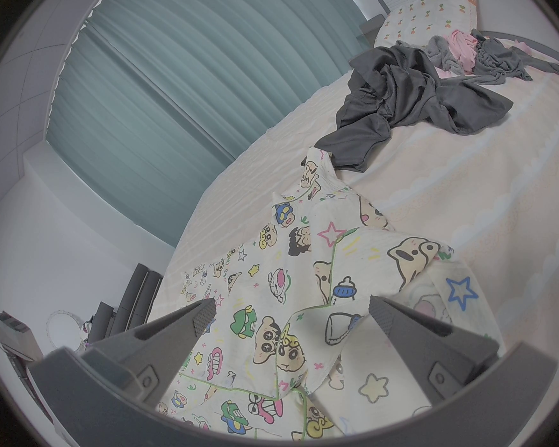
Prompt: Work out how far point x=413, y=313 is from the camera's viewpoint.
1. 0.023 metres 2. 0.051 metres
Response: 2.

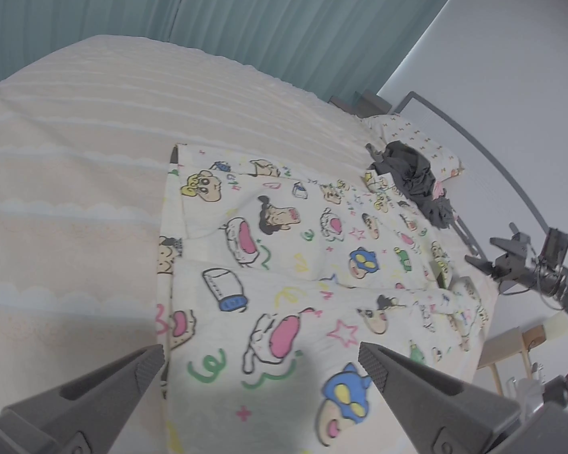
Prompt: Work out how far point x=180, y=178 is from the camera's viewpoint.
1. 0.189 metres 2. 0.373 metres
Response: 1.

